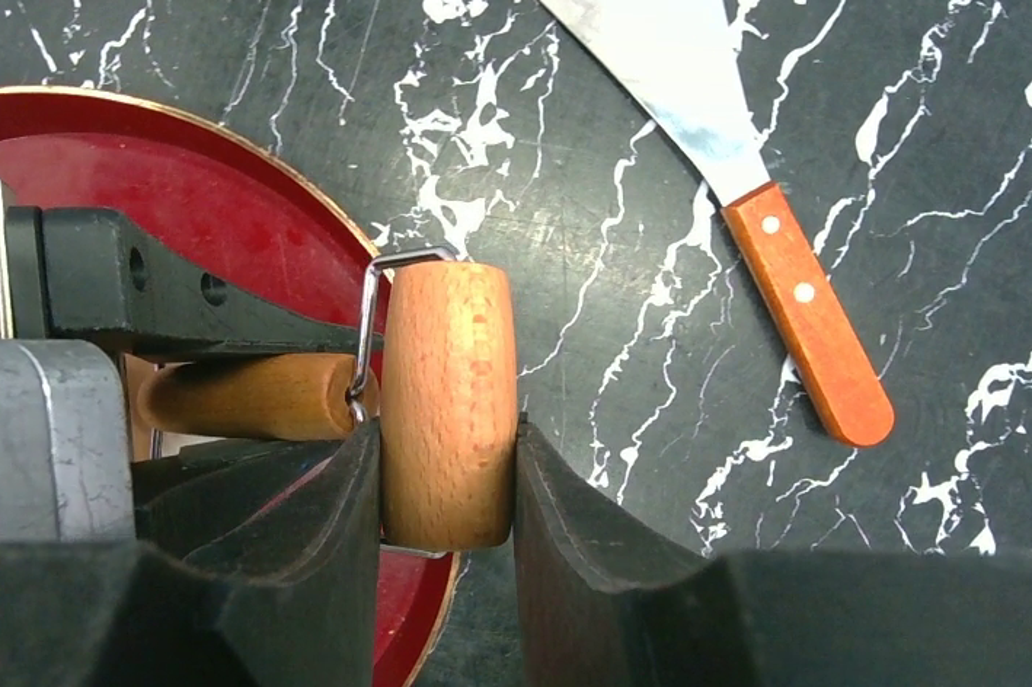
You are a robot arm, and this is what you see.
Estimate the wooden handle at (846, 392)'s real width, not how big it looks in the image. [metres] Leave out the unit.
0.025
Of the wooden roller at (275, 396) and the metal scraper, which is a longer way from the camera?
metal scraper
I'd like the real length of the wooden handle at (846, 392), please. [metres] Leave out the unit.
0.114
